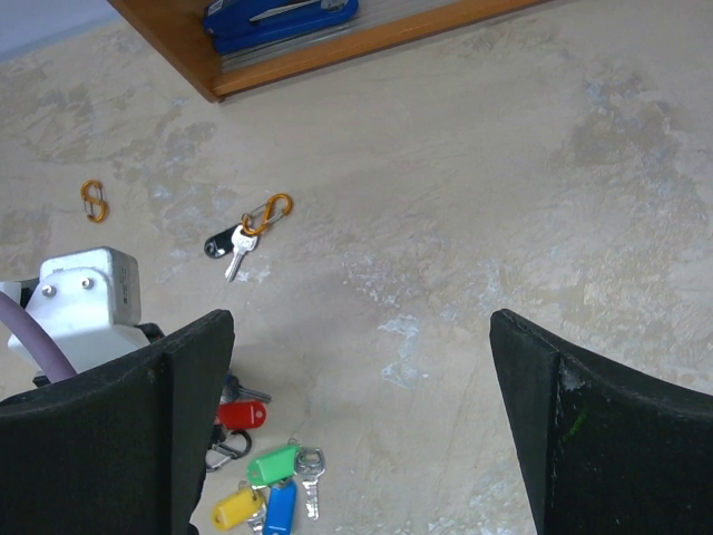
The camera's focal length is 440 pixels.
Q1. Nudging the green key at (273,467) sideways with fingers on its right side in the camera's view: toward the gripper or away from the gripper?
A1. away from the gripper

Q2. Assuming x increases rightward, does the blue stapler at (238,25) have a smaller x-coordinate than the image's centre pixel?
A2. yes

